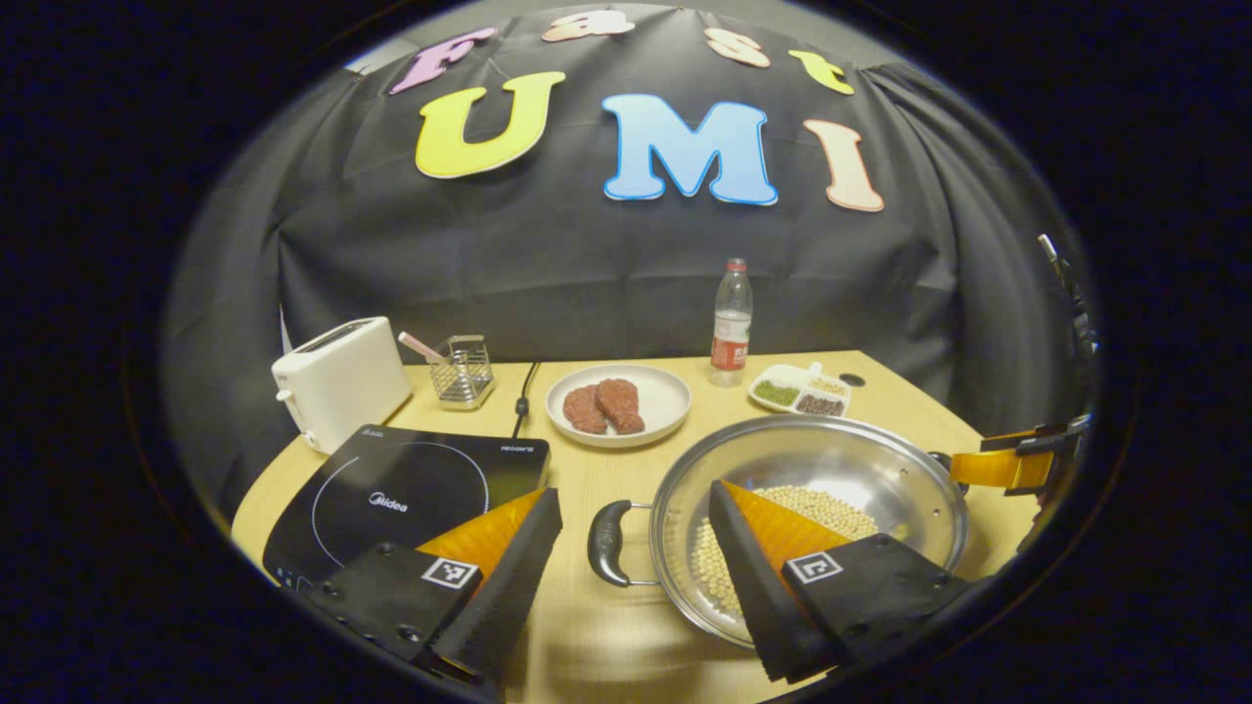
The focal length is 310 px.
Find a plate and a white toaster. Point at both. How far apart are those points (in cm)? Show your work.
Plate: pixel (662, 389), depth ≈ 51.4 cm
White toaster: pixel (367, 392), depth ≈ 37.0 cm
Gap in the image plane ≈ 47.4 cm
Depth gap = 51.4 − 37.0 = 14.4 cm
Straight-line distance = √(gap in the image plane² + depth gap²) = √(47.4² + 14.4²) = 49.5 cm
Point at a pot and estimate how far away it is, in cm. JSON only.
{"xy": [836, 456], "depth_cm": 26.8}
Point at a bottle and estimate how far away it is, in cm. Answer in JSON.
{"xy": [732, 306], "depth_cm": 48.5}
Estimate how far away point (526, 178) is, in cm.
50.9
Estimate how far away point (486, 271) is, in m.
0.579
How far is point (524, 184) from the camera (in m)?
0.514
